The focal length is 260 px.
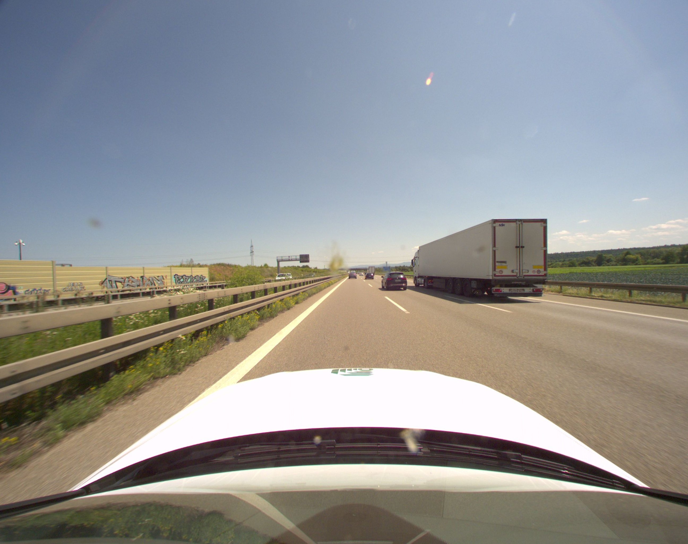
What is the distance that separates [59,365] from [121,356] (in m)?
0.66

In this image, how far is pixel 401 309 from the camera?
10.9 metres

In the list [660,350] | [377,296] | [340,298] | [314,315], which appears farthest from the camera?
[377,296]

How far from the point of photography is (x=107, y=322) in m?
3.62

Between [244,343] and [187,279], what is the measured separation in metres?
44.5

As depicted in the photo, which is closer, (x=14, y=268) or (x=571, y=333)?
(x=571, y=333)

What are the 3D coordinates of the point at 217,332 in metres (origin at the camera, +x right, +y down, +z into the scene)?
(-2.97, 1.38, 5.82)

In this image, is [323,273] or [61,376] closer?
[61,376]

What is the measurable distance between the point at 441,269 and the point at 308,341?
15.8 m

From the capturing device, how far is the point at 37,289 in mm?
22677

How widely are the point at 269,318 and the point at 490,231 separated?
10948 millimetres

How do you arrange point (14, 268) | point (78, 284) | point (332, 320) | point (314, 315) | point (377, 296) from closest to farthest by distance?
point (332, 320) < point (314, 315) < point (377, 296) < point (14, 268) < point (78, 284)

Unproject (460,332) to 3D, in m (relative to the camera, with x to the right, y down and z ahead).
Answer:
(2.82, 1.55, 6.54)

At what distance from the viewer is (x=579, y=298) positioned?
46.6 ft

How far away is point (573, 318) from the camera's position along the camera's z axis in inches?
324

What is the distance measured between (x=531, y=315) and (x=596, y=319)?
1633mm

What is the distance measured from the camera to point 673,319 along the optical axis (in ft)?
25.8

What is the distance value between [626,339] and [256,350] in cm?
806

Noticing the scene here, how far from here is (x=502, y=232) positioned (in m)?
11.6

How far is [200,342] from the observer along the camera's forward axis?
4.85 m

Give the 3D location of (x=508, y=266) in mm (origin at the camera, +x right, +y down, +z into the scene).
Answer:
(6927, -194, 11141)

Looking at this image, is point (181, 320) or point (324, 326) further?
point (324, 326)

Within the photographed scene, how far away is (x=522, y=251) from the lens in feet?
36.9
